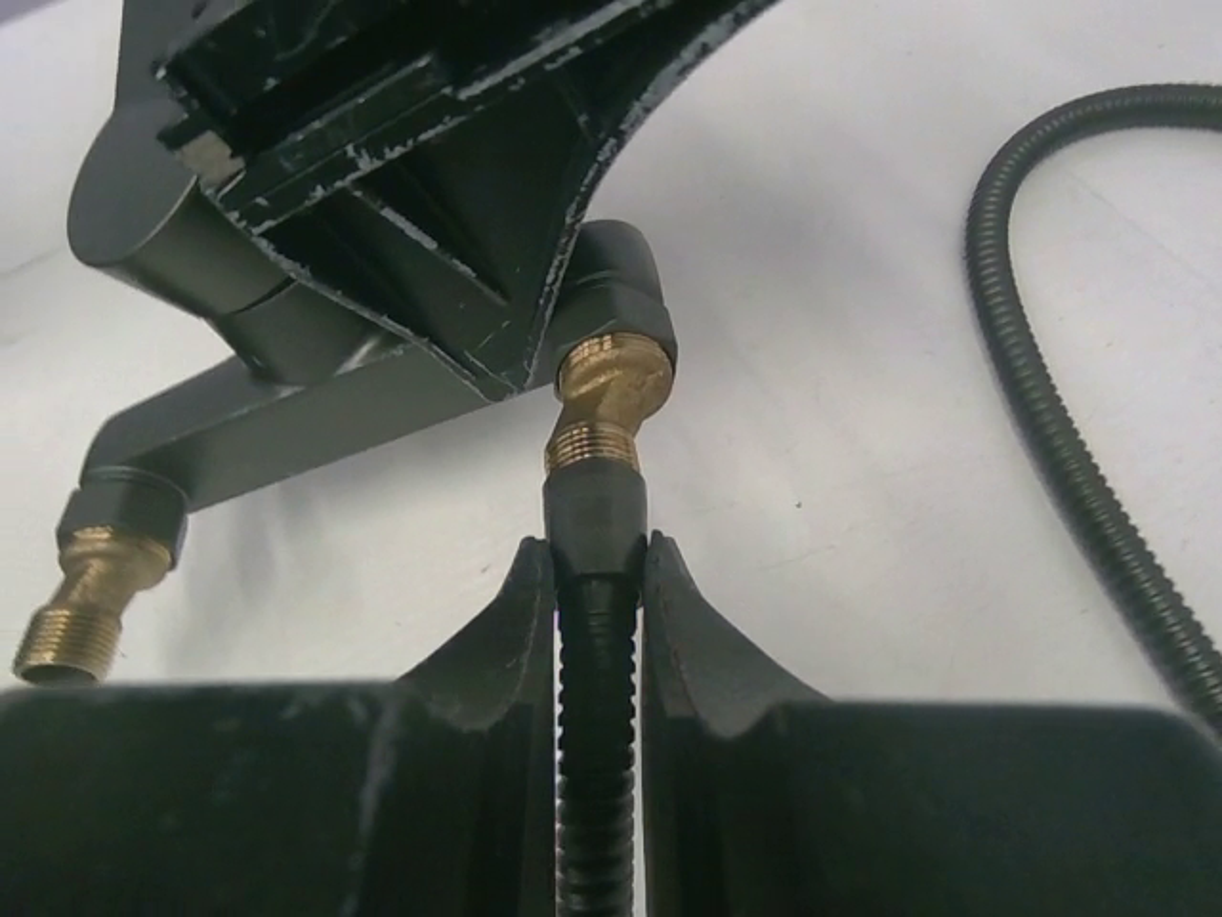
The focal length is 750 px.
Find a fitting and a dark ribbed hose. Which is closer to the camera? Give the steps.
Fitting: pixel (617, 377), depth ≈ 15.6 cm
Dark ribbed hose: pixel (1165, 625), depth ≈ 19.5 cm
Comparison: 15.6 < 19.5
Closer to the camera: fitting
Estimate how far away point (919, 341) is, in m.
0.250
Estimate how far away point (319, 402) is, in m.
0.184
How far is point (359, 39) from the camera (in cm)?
10.5
